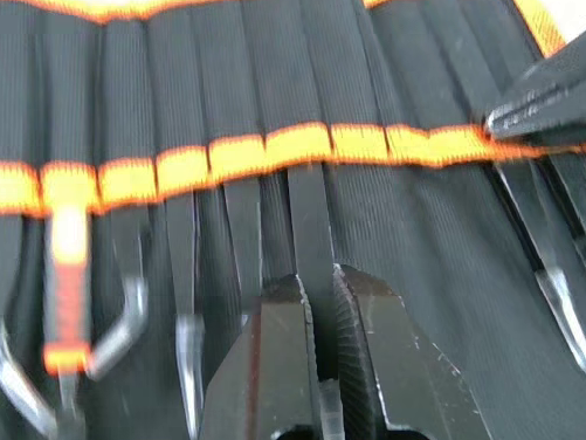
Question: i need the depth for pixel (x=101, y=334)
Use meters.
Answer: ~0.104 meters

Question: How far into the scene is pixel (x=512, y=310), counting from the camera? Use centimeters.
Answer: ~11.7 centimeters

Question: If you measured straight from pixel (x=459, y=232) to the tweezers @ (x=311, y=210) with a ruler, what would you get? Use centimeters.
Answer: ~4.1 centimeters

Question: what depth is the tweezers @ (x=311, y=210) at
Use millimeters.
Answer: ~116 millimeters

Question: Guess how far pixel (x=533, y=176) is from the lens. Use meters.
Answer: ~0.132 meters

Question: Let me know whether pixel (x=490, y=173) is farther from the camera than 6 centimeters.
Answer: Yes

